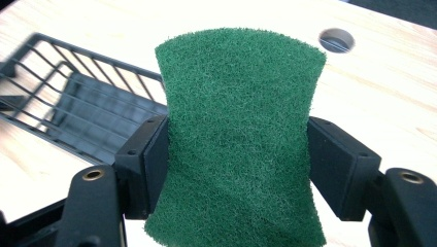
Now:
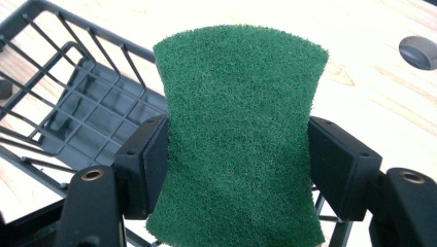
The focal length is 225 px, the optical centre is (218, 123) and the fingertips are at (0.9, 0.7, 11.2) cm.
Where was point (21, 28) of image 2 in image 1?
[25, 52]
